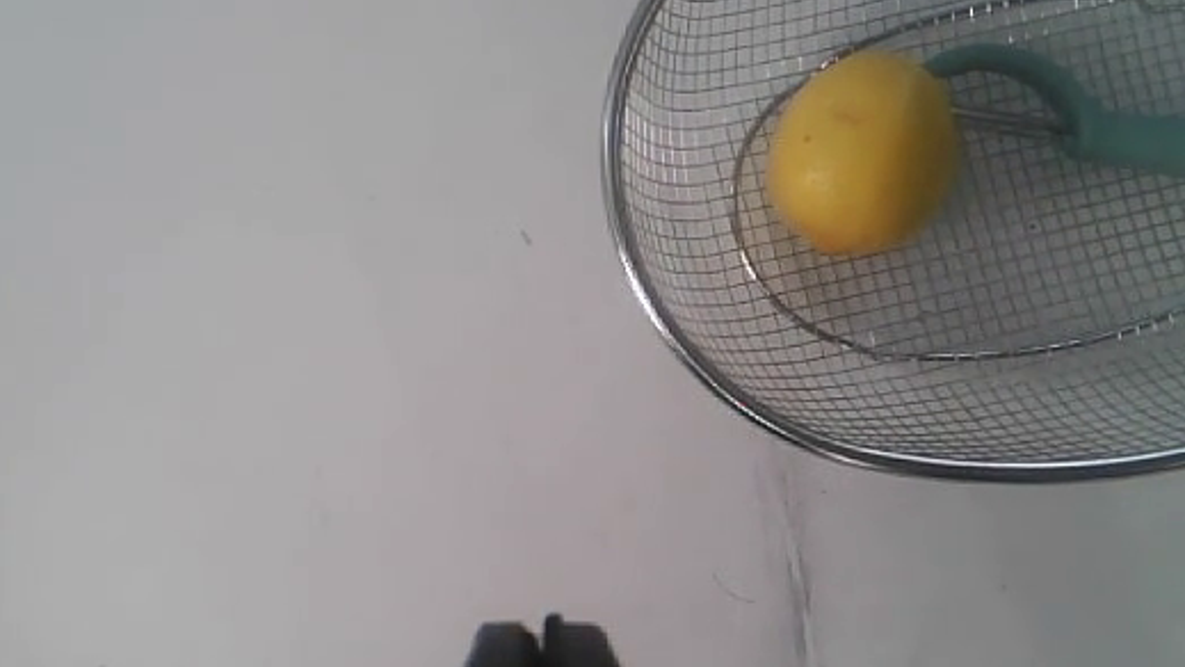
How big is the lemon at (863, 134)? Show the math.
Actual size ~ 6.1 cm
Edge pixels: (863, 53), (863, 252)
Size in pixels = 252 - 53 = 199 px
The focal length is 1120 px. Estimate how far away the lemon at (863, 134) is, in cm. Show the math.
Depth = focal length * actual size / size in pixels = 1120 * 6.1 / 199 = 34.3 cm
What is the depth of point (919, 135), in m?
0.34
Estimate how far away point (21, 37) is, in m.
0.41
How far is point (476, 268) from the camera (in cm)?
40.4
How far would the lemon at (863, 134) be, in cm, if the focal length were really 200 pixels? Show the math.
Depth = focal length * actual size / size in pixels = 200 * 6.1 / 199 = 6.1 cm
